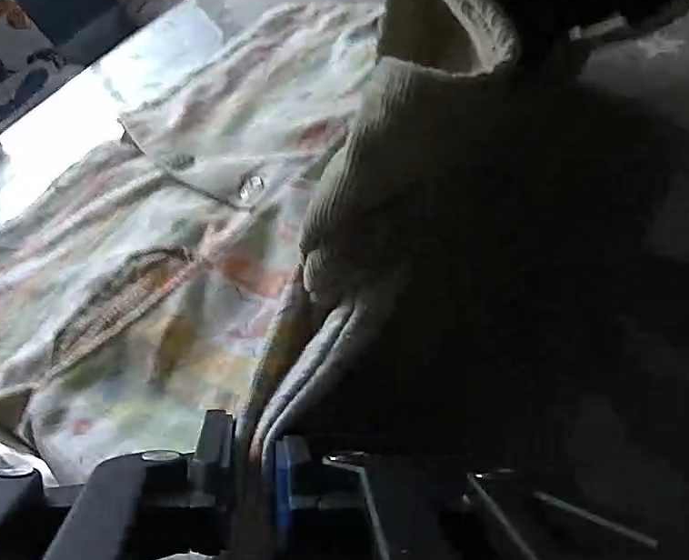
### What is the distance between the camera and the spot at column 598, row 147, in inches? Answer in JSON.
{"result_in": 9.4}

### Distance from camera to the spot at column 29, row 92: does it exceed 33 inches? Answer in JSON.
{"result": true}

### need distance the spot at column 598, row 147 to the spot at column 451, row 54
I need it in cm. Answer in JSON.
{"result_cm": 9.4}

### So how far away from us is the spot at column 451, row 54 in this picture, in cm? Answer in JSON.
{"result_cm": 17.5}

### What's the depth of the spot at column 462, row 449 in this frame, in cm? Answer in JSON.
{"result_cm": 16.8}

